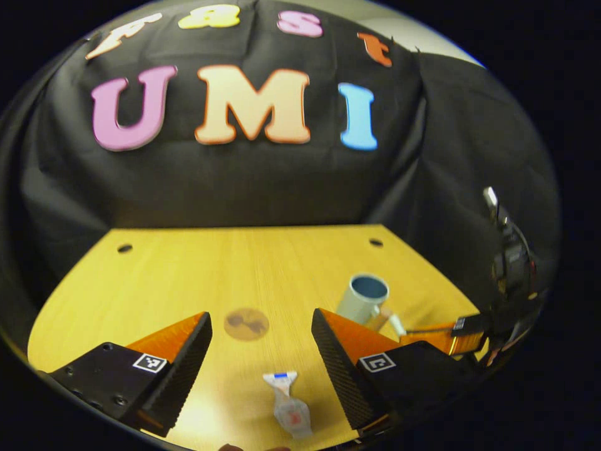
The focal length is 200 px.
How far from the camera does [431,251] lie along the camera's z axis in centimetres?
76.6

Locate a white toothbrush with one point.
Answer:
[396,324]

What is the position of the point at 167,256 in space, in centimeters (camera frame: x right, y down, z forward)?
(-34.3, 9.3, 43.3)

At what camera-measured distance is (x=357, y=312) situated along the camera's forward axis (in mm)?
283

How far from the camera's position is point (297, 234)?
2.200 ft

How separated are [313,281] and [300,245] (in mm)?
176

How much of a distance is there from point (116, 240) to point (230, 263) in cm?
40.3

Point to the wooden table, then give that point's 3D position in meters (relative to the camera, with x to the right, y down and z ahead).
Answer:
(176, 275), at (-0.276, 0.131, 0.375)

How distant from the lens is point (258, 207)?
0.64m

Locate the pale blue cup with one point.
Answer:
[364,298]

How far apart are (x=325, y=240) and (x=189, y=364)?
607 millimetres

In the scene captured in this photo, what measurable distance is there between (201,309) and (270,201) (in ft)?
1.45

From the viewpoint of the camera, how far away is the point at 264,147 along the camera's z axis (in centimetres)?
55.1

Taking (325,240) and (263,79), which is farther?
(325,240)

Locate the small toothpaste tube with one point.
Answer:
(288, 404)

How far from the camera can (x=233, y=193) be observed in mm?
589

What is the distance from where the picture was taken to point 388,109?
0.61 meters

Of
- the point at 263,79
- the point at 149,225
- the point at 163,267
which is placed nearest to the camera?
the point at 163,267

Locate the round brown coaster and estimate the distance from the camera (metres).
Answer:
[246, 323], 0.303 metres

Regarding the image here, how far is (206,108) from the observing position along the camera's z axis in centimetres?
42.3

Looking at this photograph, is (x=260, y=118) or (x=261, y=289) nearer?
(x=261, y=289)

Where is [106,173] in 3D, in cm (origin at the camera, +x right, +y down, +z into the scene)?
(-57.5, -19.1, 37.4)
